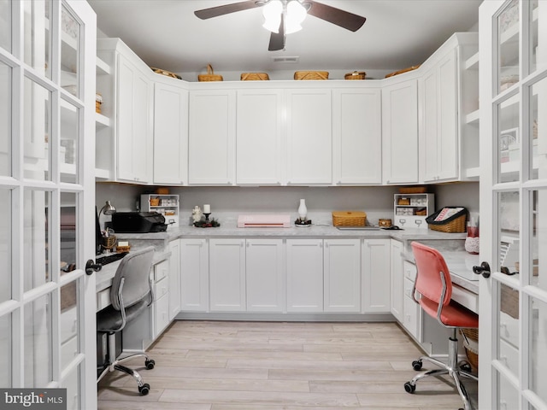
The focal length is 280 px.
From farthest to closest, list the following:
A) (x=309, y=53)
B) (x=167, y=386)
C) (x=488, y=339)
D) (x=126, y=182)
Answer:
(x=309, y=53)
(x=126, y=182)
(x=167, y=386)
(x=488, y=339)

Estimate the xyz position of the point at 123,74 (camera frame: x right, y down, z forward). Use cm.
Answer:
(-128, -112, 242)

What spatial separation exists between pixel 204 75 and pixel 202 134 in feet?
2.24

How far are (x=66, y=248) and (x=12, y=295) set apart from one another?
288mm

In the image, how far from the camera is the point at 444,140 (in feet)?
8.20

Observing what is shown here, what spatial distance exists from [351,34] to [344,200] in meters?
1.75

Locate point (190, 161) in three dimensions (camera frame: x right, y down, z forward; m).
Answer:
(-0.94, -0.49, 3.19)

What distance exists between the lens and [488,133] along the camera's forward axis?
1207mm

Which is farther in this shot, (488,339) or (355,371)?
(355,371)

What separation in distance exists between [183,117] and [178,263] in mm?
1590

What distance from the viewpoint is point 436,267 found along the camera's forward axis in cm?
168

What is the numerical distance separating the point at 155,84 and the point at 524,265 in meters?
3.23

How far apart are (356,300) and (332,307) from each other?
9.8 inches

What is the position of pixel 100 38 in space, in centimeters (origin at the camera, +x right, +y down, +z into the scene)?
(-141, -135, 230)

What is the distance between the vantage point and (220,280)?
114 inches

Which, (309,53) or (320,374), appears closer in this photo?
(320,374)

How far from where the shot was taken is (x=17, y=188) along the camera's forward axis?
813 millimetres

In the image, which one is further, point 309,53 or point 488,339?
point 309,53

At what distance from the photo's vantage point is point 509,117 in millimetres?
1083

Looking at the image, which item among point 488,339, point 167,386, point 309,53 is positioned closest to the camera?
point 488,339

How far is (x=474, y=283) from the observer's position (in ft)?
4.81

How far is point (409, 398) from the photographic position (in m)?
1.77

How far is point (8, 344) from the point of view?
79cm
